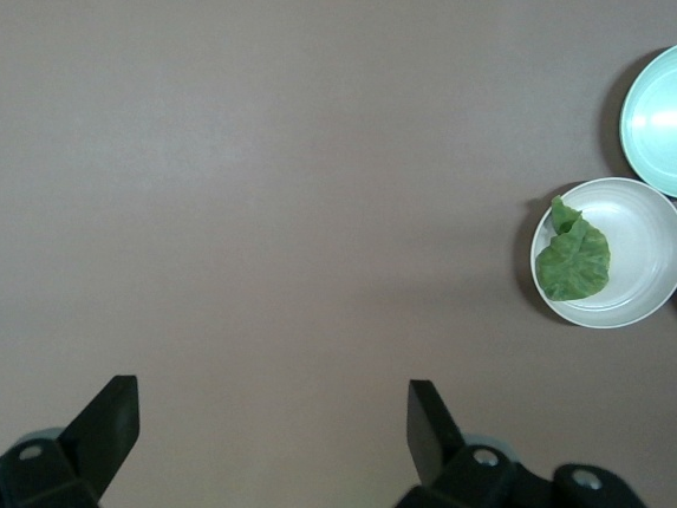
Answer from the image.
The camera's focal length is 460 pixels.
(1) How much jaw opening does the crinkled green lettuce seen at column 573, row 265 require in cm?
Solution: 8.5
(2) The blue plate seen at column 649, row 111 is how far from the camera in cm?
Solution: 58.0
